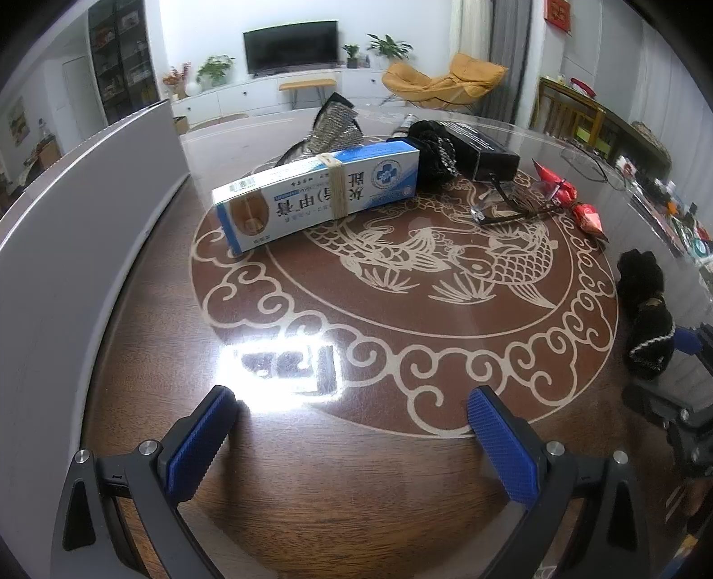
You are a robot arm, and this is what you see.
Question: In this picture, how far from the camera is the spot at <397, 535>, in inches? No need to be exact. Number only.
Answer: 3

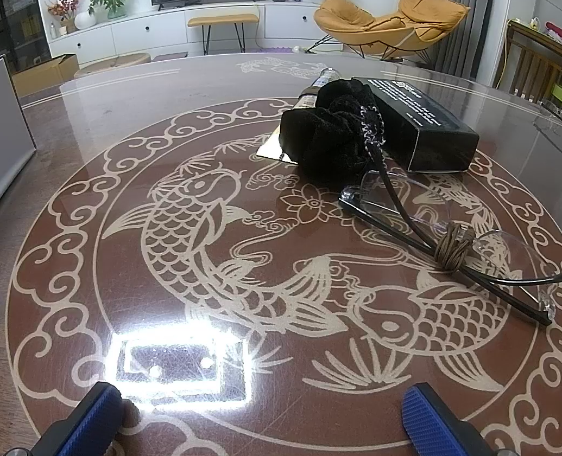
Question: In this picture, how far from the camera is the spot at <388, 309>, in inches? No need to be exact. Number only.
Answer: 5

